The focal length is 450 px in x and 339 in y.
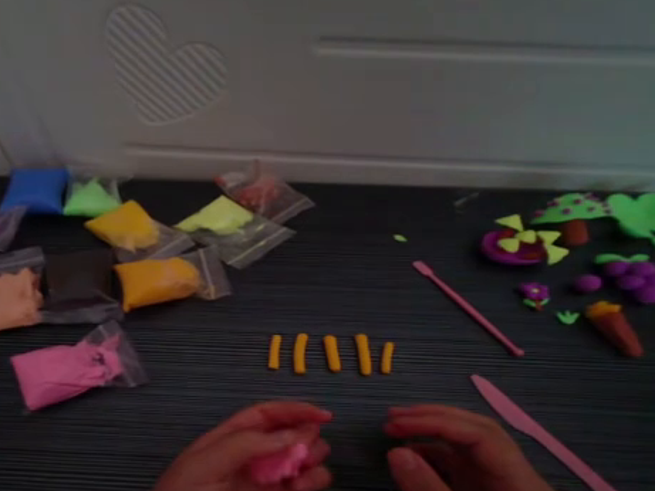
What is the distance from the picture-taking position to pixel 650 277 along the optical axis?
380mm

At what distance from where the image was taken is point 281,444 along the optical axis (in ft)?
0.616

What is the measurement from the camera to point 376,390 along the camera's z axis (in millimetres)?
286

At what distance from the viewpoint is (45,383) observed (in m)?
0.217

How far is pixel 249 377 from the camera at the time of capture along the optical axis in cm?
27.0

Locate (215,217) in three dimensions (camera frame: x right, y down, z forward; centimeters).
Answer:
(-8.8, -3.0, 35.4)

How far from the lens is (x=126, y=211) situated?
0.336 metres

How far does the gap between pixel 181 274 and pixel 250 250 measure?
60 mm

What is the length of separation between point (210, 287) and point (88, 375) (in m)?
0.110

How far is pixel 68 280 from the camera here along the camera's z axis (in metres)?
0.274

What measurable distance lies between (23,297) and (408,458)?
25.6cm

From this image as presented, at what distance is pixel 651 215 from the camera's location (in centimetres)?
44.3

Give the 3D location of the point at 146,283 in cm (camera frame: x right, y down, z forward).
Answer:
(-11.9, 3.2, 28.2)

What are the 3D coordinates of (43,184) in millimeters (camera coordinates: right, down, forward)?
(-226, -69, 334)

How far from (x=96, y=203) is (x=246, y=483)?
286 millimetres

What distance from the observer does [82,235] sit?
0.313 m
